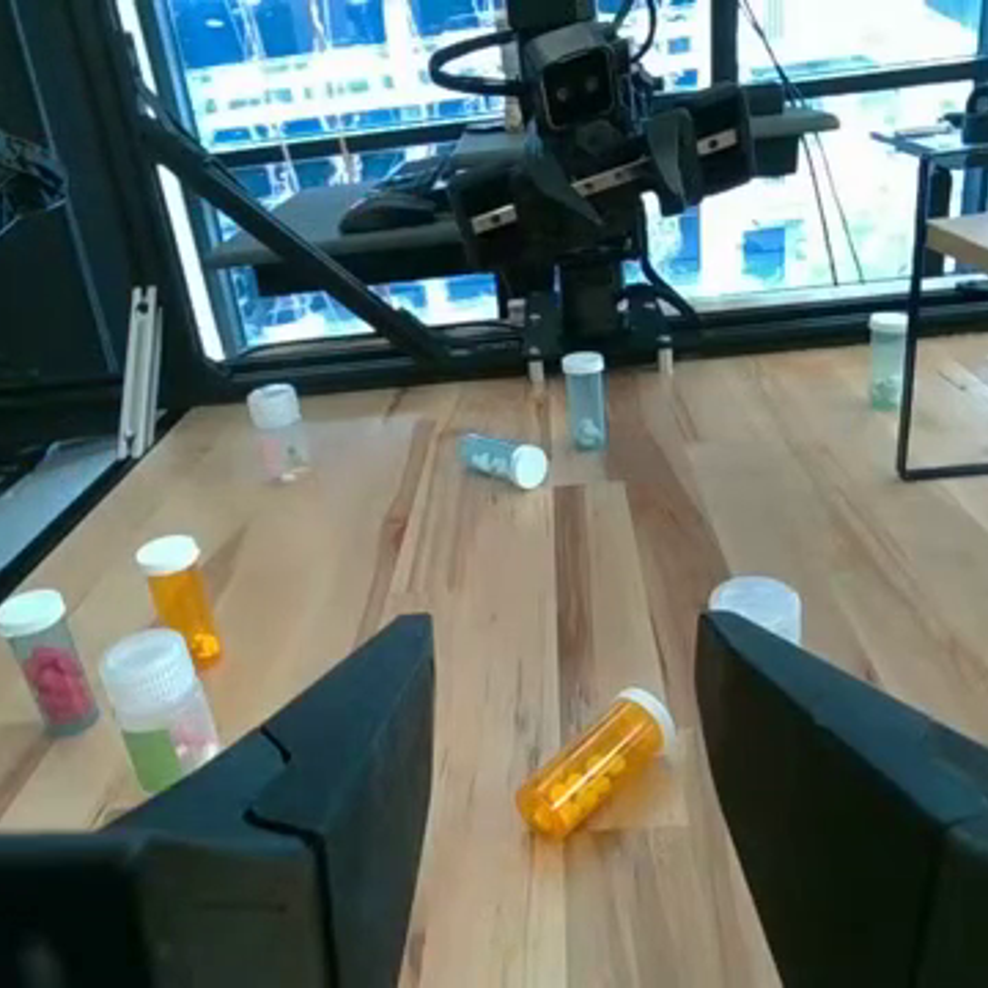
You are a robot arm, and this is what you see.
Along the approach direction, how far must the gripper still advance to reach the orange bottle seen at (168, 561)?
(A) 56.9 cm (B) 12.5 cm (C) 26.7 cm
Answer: (C) 26.7 cm
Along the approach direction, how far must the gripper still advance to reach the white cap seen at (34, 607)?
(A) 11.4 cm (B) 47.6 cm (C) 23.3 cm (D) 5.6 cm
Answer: (C) 23.3 cm
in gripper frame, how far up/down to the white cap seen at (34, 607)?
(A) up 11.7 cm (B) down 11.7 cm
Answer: (B) down 11.7 cm
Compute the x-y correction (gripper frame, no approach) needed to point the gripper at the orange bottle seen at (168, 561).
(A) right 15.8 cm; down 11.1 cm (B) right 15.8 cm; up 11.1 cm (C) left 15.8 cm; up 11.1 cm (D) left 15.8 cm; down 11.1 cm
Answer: (D) left 15.8 cm; down 11.1 cm
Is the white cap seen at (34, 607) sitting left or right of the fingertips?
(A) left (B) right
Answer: (A) left
